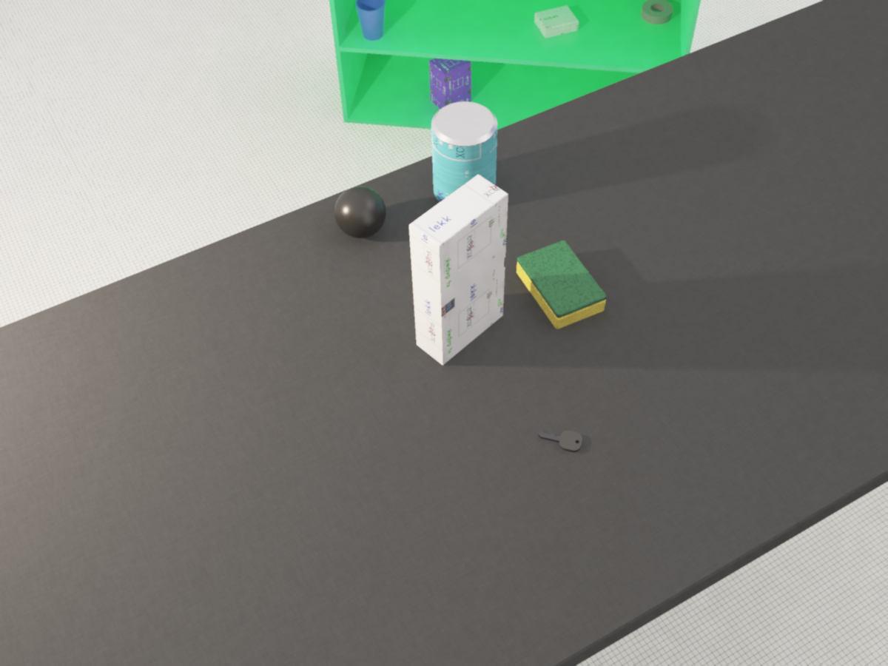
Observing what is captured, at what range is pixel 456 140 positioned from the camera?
3.699 feet

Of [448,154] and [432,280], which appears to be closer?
[432,280]

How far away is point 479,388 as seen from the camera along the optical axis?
1056mm

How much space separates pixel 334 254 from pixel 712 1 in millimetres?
1894

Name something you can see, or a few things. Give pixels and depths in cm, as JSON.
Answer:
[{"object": "can", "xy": [462, 146], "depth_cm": 112.8}, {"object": "box", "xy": [459, 267], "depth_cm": 98.0}]

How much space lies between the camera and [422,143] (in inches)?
93.27

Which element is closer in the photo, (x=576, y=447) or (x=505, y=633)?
(x=505, y=633)

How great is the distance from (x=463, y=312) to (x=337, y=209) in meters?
0.217

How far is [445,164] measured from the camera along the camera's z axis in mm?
1159

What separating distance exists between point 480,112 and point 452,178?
0.080 meters

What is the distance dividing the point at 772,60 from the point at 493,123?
1.545 ft

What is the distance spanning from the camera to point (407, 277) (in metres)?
1.152

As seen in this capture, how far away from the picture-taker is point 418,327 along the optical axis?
3.488 ft

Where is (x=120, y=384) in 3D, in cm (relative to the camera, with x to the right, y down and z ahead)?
(-33.8, 5.4, 106.8)

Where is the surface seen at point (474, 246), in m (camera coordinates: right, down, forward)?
(0.029, -0.083, 0.979)

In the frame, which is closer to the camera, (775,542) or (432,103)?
(775,542)

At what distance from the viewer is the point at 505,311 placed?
1118 mm

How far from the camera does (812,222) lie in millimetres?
1192
